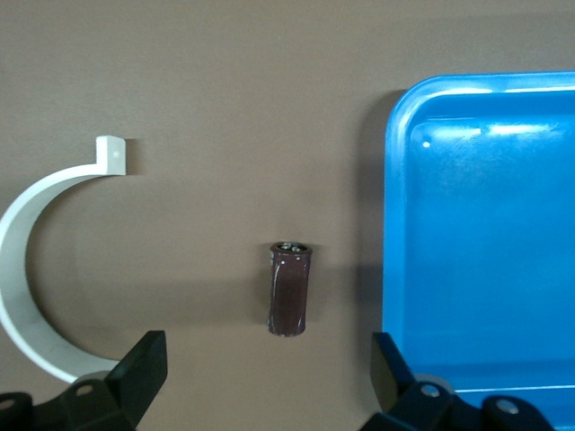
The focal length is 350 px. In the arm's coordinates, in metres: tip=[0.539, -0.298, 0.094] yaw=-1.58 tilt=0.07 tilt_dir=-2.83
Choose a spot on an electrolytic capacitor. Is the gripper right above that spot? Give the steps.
Electrolytic capacitor: at (290, 289)
Where the gripper would land: (273, 292)
Gap right in the image ≈ 0.012 m
Gap up in the image ≈ 0.002 m
Image right, in the arm's axes = (cos(yaw), sin(yaw)) = (cos(-1.58), sin(-1.58)) = (-0.009, -1.000)
Image up, in the arm's axes = (-sin(yaw), cos(yaw)) = (1.000, -0.009)
Move = gap right × image right + gap up × image up = 0.012 × (-0.009, -1.000) + 0.002 × (1.000, -0.009) = (0.002, -0.012) m
New position = tip + move = (0.539, -0.298) + (0.002, -0.012) = (0.541, -0.310) m
Length of the move = √(0.002² + (-0.012)²) = 0.012 m
Lined up (within 0.02 m)? 0.012 < 0.02, so yes
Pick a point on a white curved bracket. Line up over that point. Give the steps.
White curved bracket: at (13, 268)
Where the gripper would land: (273, 292)
Gap right in the image ≈ -0.186 m
Gap up in the image ≈ 0.017 m
Image right, in the arm's axes = (cos(yaw), sin(yaw)) = (cos(-1.58), sin(-1.58)) = (-0.009, -1.000)
Image up, in the arm's axes = (-sin(yaw), cos(yaw)) = (1.000, -0.009)
Move = gap right × image right + gap up × image up = -0.186 × (-0.009, -1.000) + 0.017 × (1.000, -0.009) = (0.019, 0.186) m
New position = tip + move = (0.539, -0.298) + (0.019, 0.186) = (0.558, -0.112) m
Length of the move = √(0.019² + 0.186²) = 0.187 m
Lined up before the move (within 0.02 m)? 0.187 ≥ 0.02, so no
